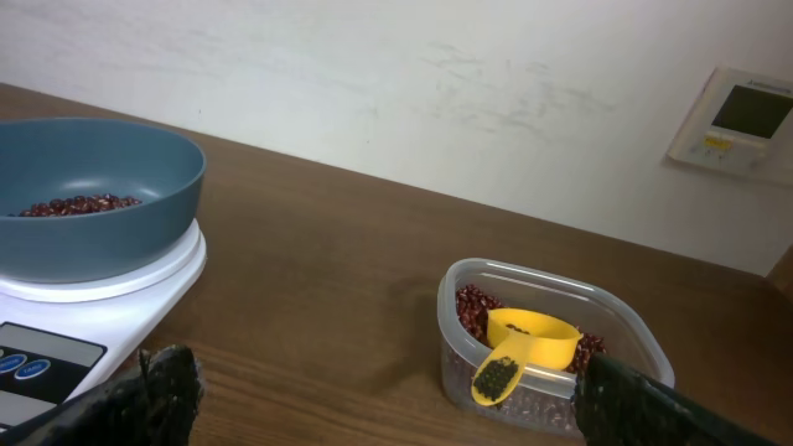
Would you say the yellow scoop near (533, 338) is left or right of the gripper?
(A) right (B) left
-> (A) right
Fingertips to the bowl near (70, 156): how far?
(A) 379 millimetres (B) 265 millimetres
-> (A) 379 millimetres
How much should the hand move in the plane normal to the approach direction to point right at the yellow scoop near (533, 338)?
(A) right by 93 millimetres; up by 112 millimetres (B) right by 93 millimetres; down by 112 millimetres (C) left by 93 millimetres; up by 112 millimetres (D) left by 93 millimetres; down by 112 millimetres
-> (B) right by 93 millimetres; down by 112 millimetres
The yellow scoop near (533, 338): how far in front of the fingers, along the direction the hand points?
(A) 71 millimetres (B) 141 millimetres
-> (B) 141 millimetres
